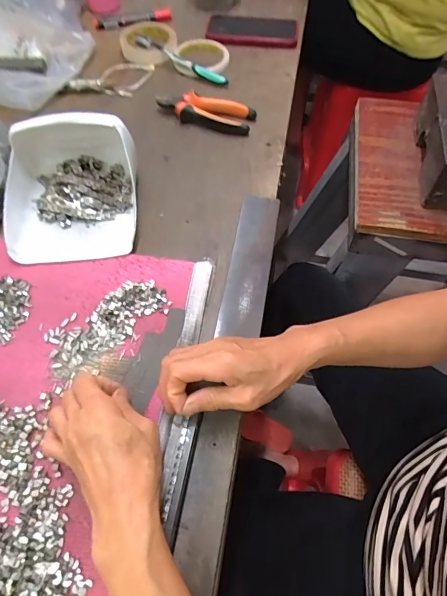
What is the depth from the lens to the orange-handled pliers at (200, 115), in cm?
60.2
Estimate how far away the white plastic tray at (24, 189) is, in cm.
47.4
